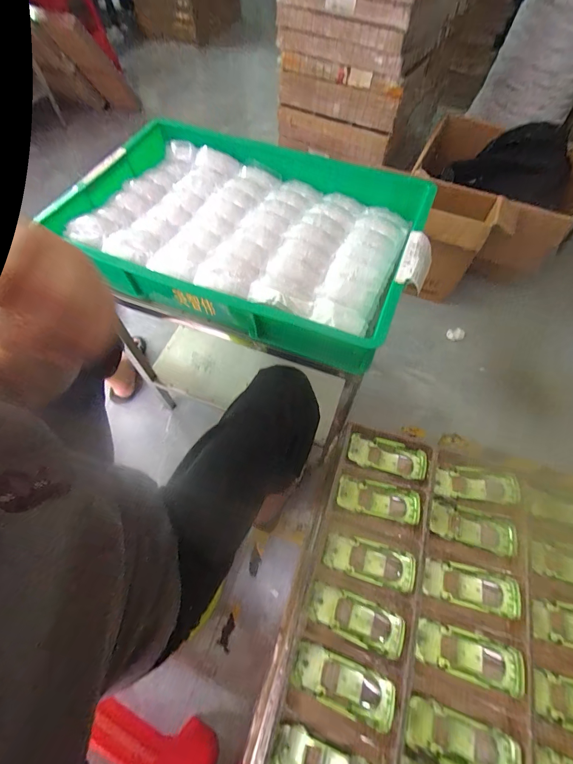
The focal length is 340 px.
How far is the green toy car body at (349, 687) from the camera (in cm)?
44.9
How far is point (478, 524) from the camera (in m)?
0.532
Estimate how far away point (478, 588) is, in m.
0.492
